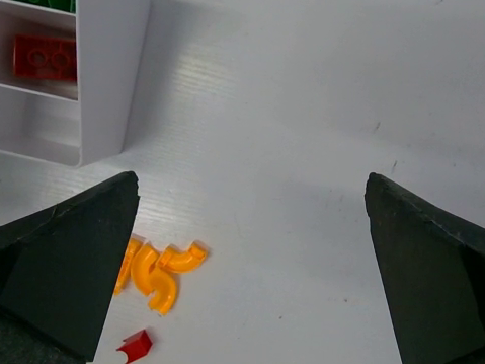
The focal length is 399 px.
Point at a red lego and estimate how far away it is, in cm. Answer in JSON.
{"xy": [47, 57], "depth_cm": 29.9}
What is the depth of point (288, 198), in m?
0.341
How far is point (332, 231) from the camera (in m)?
0.341
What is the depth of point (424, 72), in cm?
33.1
